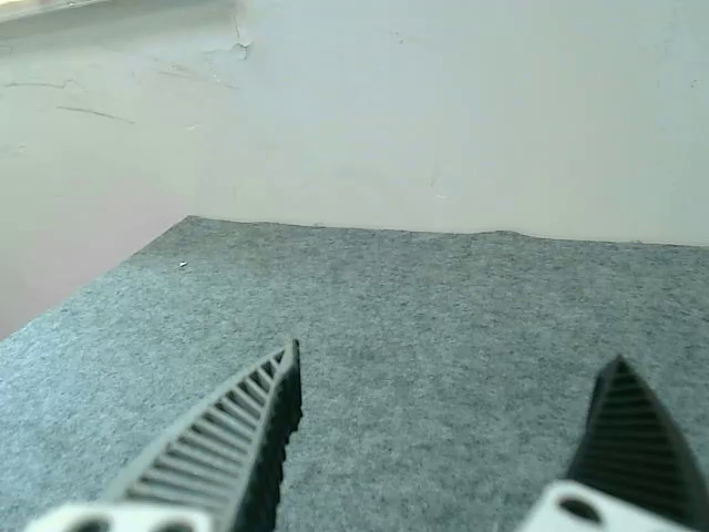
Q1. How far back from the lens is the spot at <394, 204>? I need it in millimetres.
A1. Around 496 millimetres

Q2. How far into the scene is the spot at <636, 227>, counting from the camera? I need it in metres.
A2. Around 0.421 metres

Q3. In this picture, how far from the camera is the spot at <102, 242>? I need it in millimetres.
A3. Around 696 millimetres

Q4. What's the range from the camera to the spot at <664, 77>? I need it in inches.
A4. Around 14.3 inches

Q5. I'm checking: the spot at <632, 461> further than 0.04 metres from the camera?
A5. Yes

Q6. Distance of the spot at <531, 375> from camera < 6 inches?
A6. No

